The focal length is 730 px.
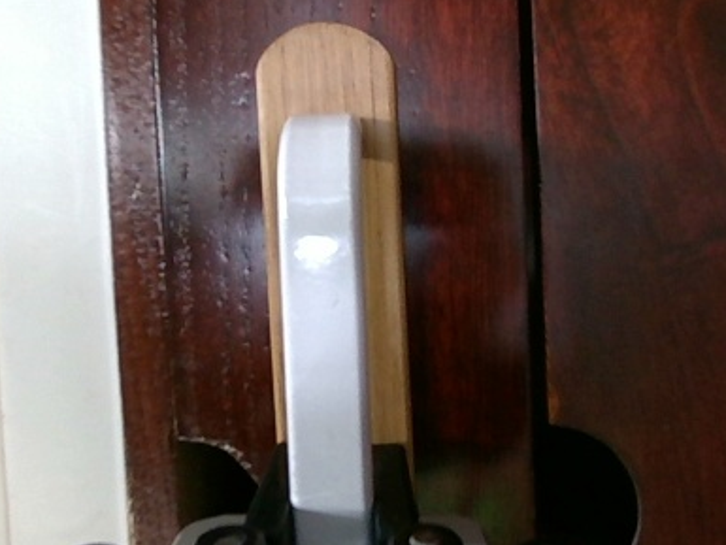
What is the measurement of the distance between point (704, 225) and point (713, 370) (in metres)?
0.032

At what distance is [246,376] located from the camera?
16.8 centimetres

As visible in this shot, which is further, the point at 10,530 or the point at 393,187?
the point at 10,530

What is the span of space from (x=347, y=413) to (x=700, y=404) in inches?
3.20

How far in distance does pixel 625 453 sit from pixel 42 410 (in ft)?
0.435

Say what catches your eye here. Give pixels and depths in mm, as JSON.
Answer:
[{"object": "strip", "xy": [325, 72], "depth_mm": 154}, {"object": "white handle", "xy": [325, 355], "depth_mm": 134}]

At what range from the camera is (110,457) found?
175mm

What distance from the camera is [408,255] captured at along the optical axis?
0.160 m

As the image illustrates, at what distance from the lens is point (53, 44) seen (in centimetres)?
16.2

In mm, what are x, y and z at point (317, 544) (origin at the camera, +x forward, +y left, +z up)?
(136, 8, -49)

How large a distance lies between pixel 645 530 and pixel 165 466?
4.31 inches

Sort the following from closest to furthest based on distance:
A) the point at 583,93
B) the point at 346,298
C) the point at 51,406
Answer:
the point at 346,298
the point at 583,93
the point at 51,406

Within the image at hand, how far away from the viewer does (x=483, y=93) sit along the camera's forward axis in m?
0.154

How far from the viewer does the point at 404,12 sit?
153 mm

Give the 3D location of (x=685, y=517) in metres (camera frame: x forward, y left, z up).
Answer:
(0.165, -0.072, -0.054)

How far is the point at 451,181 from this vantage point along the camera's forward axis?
0.157 meters

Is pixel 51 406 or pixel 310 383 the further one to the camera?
pixel 51 406

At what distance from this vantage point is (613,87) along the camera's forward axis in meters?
0.152
